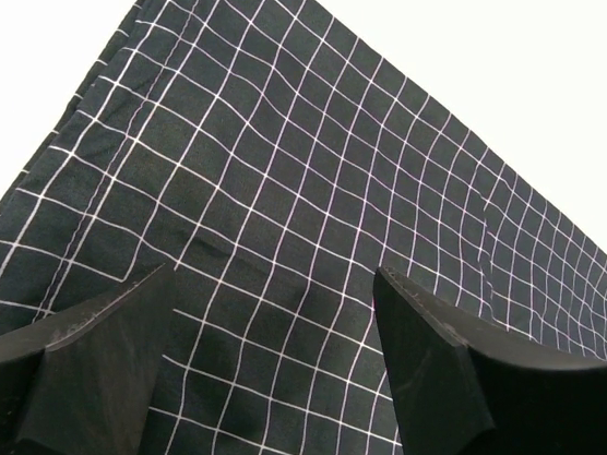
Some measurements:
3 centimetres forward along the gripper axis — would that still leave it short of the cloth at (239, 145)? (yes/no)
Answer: yes
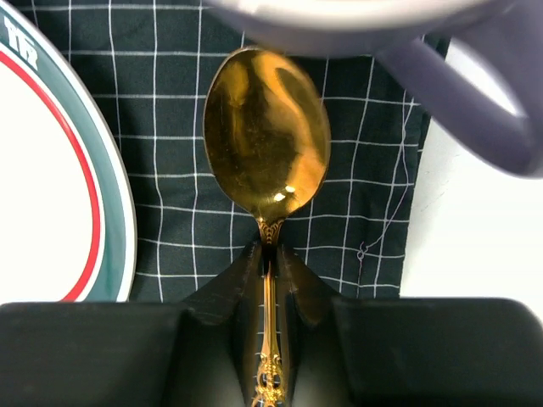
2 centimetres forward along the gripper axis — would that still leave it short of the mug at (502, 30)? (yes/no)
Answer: yes
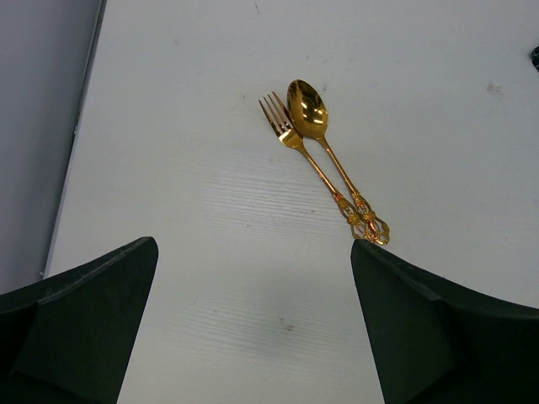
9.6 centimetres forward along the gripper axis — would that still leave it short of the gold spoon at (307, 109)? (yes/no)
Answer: yes
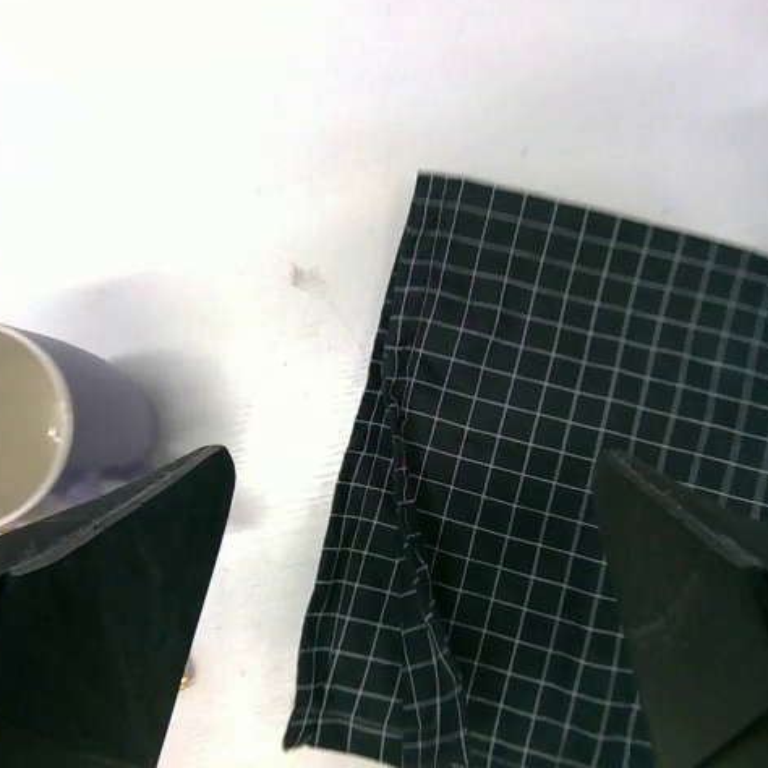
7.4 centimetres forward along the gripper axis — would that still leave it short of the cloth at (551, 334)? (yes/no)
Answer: yes
